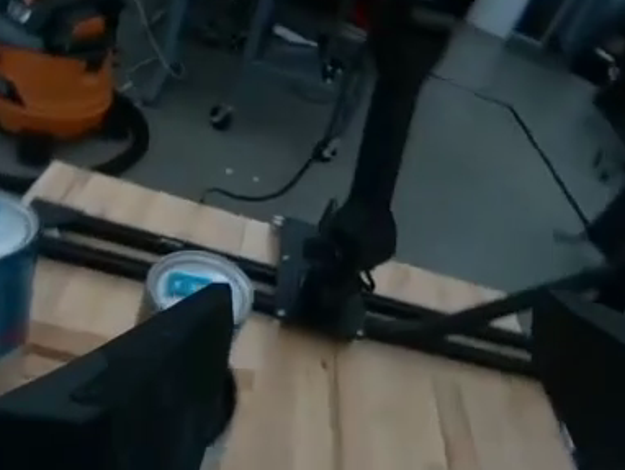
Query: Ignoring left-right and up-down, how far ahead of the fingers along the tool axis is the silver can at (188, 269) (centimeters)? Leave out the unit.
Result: 14.9
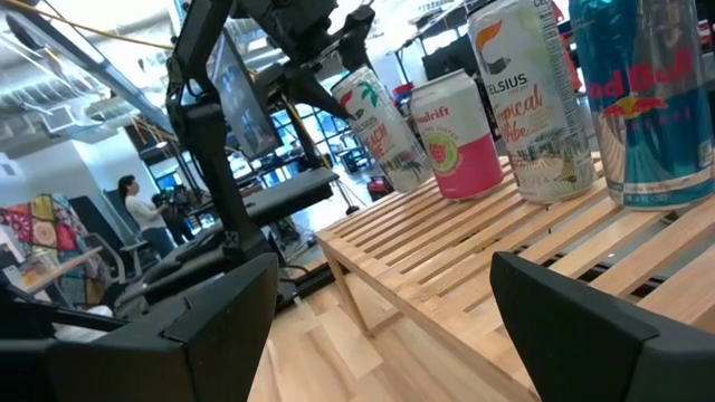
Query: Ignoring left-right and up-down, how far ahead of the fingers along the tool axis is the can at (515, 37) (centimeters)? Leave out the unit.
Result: 17.3
